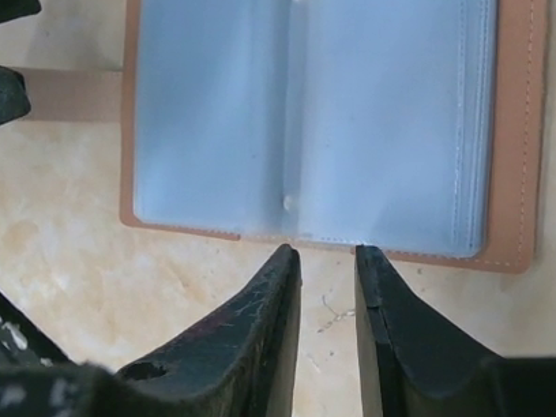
Q: how far away is pixel (x=55, y=187) from the camera in this shot
1. 164 millimeters
2. 271 millimeters
A: 2
Q: Which of these two is further from the camera: pixel (x=56, y=63), pixel (x=397, y=315)?
1. pixel (x=397, y=315)
2. pixel (x=56, y=63)
A: 2
Q: What distance is pixel (x=241, y=299) from the camera at?
1. 162 millimeters
2. 109 millimeters
A: 2
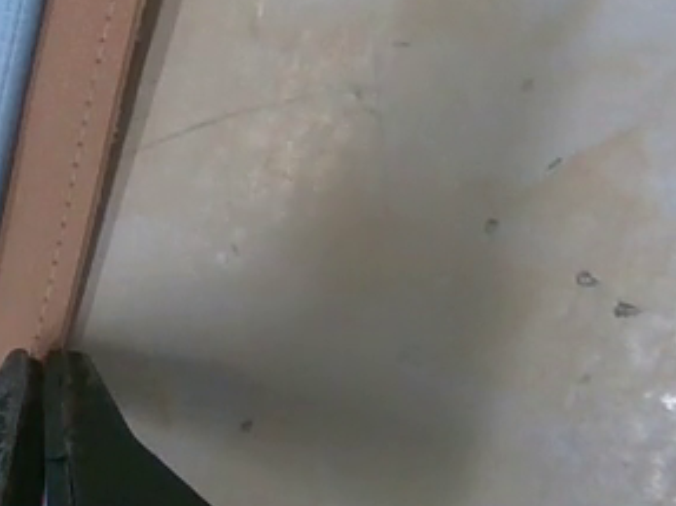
Q: how far away is pixel (x=328, y=121) from the camera in this shot
1. 264 millimeters
2. 506 millimeters
3. 137 millimeters
A: 3
Q: Which of these two is further from the camera: pixel (x=189, y=208), pixel (x=12, y=427)?
1. pixel (x=189, y=208)
2. pixel (x=12, y=427)
A: 1
Q: What distance is pixel (x=359, y=304) from the camera at?
1. 140 millimeters
2. 212 millimeters
3. 93 millimeters
A: 1
